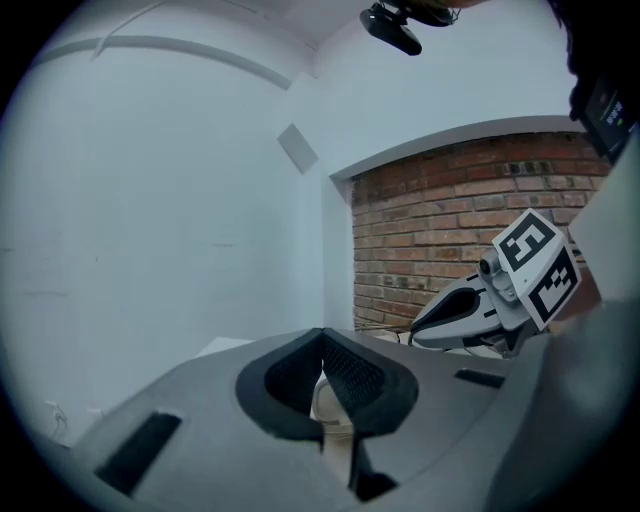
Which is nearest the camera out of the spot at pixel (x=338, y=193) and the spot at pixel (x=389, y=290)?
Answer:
The spot at pixel (x=389, y=290)
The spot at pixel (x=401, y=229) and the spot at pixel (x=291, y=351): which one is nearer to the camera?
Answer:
The spot at pixel (x=291, y=351)
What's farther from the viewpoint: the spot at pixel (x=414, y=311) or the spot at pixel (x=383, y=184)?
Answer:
The spot at pixel (x=383, y=184)
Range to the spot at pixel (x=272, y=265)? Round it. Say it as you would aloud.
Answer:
Sixty-five centimetres
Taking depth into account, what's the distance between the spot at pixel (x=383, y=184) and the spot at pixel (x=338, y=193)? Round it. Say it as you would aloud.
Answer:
Twenty-two centimetres
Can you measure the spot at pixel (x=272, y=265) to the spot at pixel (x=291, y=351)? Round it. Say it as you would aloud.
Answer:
Sixty centimetres
